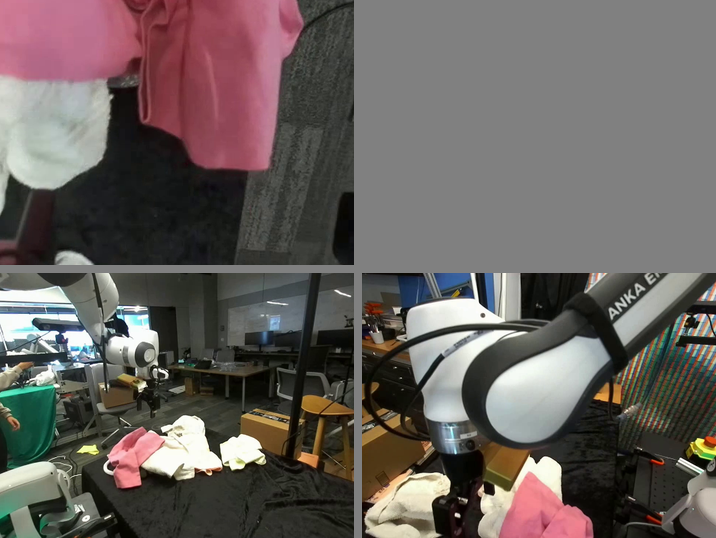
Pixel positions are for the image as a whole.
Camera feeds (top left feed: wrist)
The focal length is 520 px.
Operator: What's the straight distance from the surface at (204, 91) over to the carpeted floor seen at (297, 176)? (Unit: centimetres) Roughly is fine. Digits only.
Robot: 129
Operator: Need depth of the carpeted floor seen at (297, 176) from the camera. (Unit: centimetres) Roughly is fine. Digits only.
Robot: 152
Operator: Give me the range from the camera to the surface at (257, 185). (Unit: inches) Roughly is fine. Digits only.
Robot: 59
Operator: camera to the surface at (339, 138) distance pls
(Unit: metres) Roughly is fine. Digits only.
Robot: 1.52
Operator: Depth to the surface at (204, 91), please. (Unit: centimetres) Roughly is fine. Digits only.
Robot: 27
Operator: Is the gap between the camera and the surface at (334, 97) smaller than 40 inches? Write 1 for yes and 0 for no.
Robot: 0
